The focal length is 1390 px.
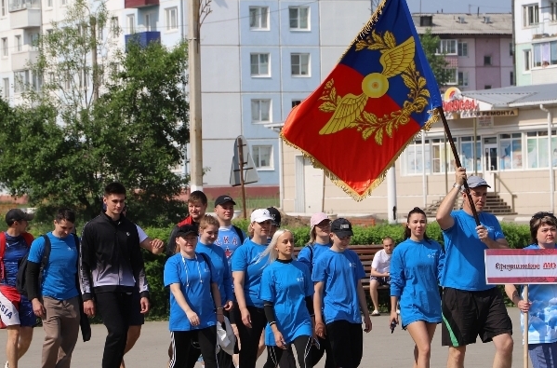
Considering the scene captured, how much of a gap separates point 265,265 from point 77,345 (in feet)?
25.3

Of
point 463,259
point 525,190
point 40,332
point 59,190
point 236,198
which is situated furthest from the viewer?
point 236,198

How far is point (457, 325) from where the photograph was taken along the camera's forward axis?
422 inches

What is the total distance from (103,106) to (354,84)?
33.7 metres

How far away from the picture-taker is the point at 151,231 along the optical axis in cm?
2291

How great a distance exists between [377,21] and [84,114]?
111ft

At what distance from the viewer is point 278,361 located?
39.4 feet

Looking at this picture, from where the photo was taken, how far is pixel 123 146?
147ft

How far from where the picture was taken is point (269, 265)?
11.8 m

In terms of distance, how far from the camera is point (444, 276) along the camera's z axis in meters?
10.9

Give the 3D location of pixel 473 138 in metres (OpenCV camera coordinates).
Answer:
(7.86, -1.83, 55.52)

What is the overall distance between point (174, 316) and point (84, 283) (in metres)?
1.08

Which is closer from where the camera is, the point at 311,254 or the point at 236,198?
the point at 311,254

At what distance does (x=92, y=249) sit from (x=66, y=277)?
0.68 metres

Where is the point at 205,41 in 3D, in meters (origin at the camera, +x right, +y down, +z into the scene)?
(-4.11, -8.08, 78.99)

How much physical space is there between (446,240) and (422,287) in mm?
563

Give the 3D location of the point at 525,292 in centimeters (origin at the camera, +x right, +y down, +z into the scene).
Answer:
(187, 82, 1044)

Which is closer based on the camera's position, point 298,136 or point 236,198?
point 298,136

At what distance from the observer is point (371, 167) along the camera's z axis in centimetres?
1198

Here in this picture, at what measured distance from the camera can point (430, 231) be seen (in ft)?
78.4

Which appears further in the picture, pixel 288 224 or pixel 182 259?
pixel 288 224

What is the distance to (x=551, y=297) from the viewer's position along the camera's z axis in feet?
33.7

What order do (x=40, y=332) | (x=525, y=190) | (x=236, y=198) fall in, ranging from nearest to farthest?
(x=40, y=332), (x=525, y=190), (x=236, y=198)
